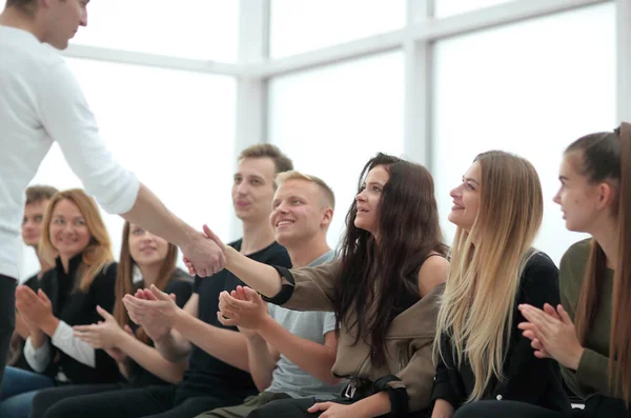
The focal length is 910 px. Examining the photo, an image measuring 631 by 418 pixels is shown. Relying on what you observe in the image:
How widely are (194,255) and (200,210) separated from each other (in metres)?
3.44

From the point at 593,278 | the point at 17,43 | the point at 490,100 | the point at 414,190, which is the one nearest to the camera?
the point at 17,43

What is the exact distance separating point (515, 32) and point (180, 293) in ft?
6.84

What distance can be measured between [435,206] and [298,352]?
620 mm

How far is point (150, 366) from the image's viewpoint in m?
3.64

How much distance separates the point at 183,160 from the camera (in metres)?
5.84

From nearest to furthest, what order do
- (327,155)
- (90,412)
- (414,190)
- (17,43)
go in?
(17,43) → (414,190) → (90,412) → (327,155)

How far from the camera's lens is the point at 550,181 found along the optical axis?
13.9 ft

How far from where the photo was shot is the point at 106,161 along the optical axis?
6.68 feet

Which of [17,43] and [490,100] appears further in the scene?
[490,100]

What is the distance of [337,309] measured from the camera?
2818mm

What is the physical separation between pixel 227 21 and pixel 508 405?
4223 mm

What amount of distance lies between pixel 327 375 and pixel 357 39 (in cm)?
285

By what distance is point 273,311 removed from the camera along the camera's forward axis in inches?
132

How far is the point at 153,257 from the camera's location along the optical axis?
388cm

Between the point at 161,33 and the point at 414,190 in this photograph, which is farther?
the point at 161,33

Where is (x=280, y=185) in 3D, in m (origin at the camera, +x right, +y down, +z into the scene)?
(-0.13, -0.08, 3.32)

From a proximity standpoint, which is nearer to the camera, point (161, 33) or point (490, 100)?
point (490, 100)

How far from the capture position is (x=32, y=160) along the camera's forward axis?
1926 millimetres

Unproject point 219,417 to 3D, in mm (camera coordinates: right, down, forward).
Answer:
(-315, 681, 2990)

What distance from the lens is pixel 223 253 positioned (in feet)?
8.70

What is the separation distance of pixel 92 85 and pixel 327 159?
150cm

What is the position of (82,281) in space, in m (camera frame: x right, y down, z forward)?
(-1.06, 0.33, 4.16)
